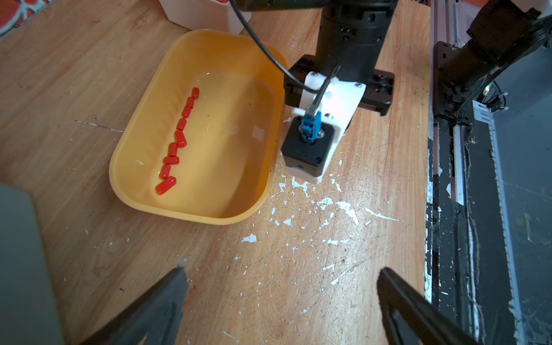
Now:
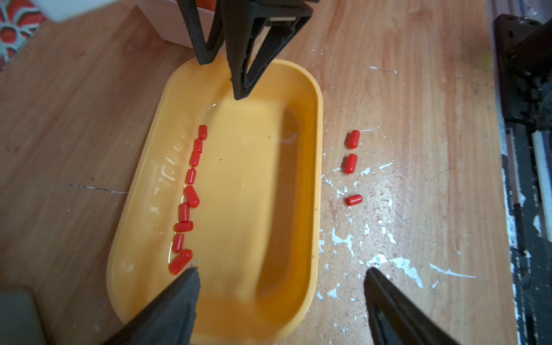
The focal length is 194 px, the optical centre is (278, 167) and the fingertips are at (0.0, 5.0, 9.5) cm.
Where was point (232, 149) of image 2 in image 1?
[218, 109]
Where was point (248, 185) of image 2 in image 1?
[228, 137]
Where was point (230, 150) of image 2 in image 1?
[216, 109]
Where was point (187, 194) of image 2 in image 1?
[177, 136]
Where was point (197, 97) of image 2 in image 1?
[193, 65]
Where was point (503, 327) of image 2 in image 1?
[415, 256]
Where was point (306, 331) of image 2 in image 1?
[263, 247]
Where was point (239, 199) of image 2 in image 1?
[220, 146]
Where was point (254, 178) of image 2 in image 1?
[234, 132]
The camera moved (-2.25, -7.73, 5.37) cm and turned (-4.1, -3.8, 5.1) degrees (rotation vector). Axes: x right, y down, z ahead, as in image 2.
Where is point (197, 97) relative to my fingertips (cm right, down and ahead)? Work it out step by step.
Match in image 1: (193, 65)
Lens distortion: small, but non-square pixels can throw off triangulation
Estimated depth ≈ 24.9 cm
Right of the camera ≈ -10.4 cm
Down from the camera ≈ -8.5 cm
Offset = (right, down, depth) - fingertips = (-10.4, -8.5, 24.9) - (0.0, 5.0, 9.5) = (-10.4, -13.5, 15.4) cm
Would the fingertips close on that exact spot? no
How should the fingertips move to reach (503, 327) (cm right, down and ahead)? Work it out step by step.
Match in image 1: (415, 256)
Lens distortion: small
With the camera's turn undone = (415, 256) rotated by (4.1, 3.8, -5.1) degrees = (438, 231)
Disparity in y = 231 - 327 = -96 px
Pixels from centre = 231 - 167 = 64 px
Depth = (focal length * move down - pixels from centre * move ahead) / disparity = (194 * (-7.73) - 64 * 5.37) / (-96) = (-1499.62 - 343.68) / (-96) = -1843.3 / (-96) = 19.2 cm
Right of the camera ≈ 22.5 cm
Down from the camera ≈ 14.9 cm
Offset = (right, down, depth) - fingertips = (22.5, 14.9, 19.2) - (0.0, 5.0, 9.5) = (22.5, 9.9, 9.7) cm
Would the fingertips close on that exact spot? no
